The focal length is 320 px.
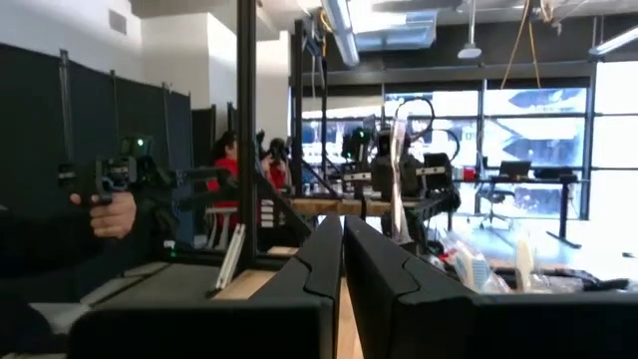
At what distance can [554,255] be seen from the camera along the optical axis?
3092mm

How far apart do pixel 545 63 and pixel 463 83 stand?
1.012 metres

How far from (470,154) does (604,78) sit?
5.756 feet

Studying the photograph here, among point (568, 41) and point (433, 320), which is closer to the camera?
point (433, 320)

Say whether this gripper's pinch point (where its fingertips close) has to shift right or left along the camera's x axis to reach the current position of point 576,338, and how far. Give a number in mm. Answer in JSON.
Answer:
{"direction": "right", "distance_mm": 19}

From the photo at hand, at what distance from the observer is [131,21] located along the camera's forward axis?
353.9cm

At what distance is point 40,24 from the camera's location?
2613 millimetres

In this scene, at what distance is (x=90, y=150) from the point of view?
250.5cm

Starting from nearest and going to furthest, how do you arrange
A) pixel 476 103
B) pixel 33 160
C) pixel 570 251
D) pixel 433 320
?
pixel 433 320, pixel 33 160, pixel 570 251, pixel 476 103

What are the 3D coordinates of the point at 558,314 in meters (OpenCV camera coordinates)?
(0.026, 0.015, 0.035)

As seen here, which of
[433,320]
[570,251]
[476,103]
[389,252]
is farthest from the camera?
[476,103]

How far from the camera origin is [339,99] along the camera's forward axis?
14.782 feet

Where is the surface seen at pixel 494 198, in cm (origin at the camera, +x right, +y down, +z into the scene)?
(228.5, 28.9, 415.1)

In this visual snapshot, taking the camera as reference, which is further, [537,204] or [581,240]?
[537,204]

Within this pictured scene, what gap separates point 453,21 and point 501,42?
2.261 ft

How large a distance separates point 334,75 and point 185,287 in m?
4.155

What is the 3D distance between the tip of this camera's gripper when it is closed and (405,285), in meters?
0.049

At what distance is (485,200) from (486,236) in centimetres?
71.3

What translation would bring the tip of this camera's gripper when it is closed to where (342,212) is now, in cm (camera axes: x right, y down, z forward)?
(12.5, 17.6, 163.6)

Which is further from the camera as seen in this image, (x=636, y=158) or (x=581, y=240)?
(x=636, y=158)

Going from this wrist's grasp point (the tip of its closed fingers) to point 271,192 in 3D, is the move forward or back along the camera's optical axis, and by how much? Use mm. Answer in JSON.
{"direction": "forward", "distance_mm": 644}

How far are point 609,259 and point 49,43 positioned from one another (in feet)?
17.390

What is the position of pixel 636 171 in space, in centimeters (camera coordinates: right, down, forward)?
(389.1, -6.4, 392.2)

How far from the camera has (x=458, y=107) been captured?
14.482ft

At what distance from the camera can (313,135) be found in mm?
3837

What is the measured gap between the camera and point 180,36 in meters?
3.670

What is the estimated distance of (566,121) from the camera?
13.632ft
